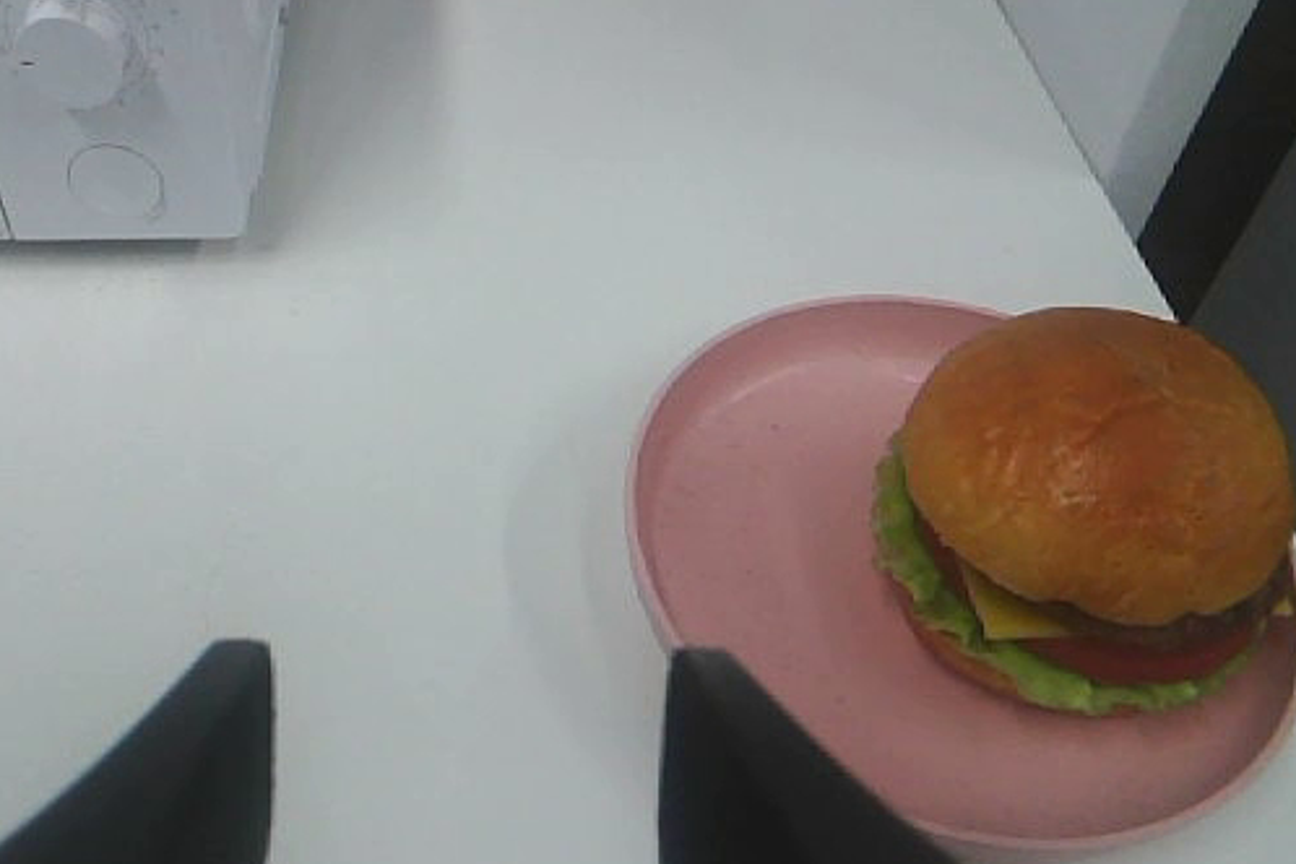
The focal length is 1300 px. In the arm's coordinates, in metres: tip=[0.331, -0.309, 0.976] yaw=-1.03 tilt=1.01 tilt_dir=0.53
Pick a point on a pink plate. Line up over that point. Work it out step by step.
Pink plate: at (763, 503)
Where the gripper would land: below the picture
Gap right in the picture ~ 0.105 m
Gap up in the picture ~ 0.183 m
Picture right, in the arm's axes = (cos(yaw), sin(yaw)) = (cos(-1.03), sin(-1.03)) = (0.515, -0.857)
Picture up, in the arm's axes = (-sin(yaw), cos(yaw)) = (0.857, 0.515)
Move = gap right * picture right + gap up * picture up = 0.105 * (0.515, -0.857) + 0.183 * (0.857, 0.515) = (0.211, 0.004) m
Goal = tip + move = (0.331, -0.309) + (0.211, 0.004) = (0.542, -0.305) m
Length of the move = sqrt(0.211**2 + 0.004**2) = 0.211 m
Lined up to begin with (within 0.02 m)? 0.211 >= 0.02, so no
